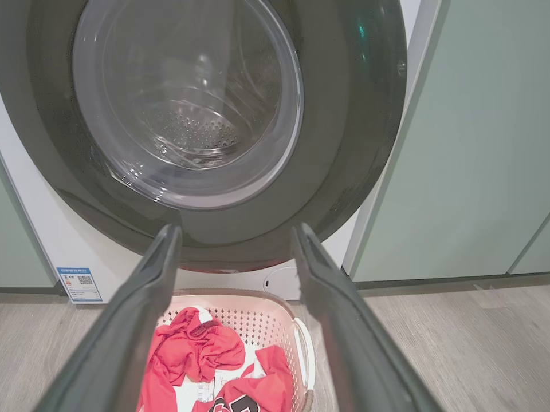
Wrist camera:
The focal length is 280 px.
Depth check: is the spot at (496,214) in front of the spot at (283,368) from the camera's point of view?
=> No
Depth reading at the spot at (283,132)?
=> Approximately 16.6 inches
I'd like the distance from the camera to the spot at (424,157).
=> Approximately 20.0 inches
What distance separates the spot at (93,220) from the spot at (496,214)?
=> Approximately 30.7 inches
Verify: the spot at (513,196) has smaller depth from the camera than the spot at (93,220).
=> No
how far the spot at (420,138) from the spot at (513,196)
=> Approximately 11.3 inches
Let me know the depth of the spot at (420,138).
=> Approximately 19.1 inches
